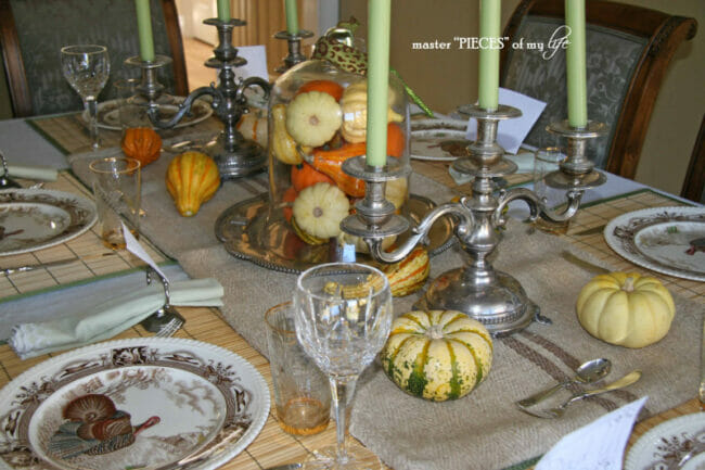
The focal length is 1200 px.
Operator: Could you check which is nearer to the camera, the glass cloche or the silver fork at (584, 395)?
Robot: silver fork
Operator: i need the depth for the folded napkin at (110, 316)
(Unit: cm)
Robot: 156
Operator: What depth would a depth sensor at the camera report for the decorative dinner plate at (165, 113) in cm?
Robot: 259
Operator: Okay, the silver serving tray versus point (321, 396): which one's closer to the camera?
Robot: point (321, 396)
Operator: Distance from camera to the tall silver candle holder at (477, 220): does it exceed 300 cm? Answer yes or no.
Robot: No.
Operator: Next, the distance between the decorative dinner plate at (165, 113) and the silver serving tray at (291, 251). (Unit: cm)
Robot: 91
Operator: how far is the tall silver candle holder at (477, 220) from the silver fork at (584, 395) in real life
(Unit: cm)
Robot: 27
